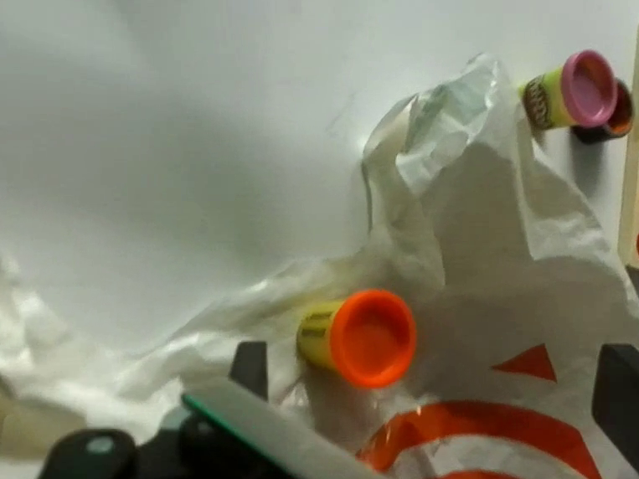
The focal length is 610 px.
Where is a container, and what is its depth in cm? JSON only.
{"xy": [358, 338], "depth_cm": 32.0}
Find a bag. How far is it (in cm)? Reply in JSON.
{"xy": [515, 284], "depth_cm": 37.1}
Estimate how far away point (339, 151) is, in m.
0.374
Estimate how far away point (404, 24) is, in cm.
40.1
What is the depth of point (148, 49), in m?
0.318
